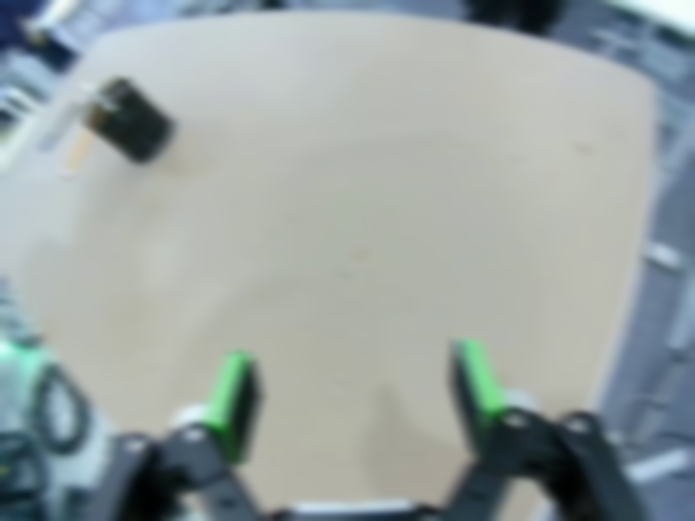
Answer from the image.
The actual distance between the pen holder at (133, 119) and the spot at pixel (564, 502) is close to 527mm.
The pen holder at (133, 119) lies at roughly 414mm from the camera.
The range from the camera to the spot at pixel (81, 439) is 538mm.
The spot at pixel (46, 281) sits 476mm from the camera.
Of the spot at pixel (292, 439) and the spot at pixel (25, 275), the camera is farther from the spot at pixel (25, 275).
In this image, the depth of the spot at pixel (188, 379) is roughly 349mm.
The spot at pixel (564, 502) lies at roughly 80mm from the camera.
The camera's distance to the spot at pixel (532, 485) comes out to 239mm.
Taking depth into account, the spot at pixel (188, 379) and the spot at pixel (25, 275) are 432mm apart.
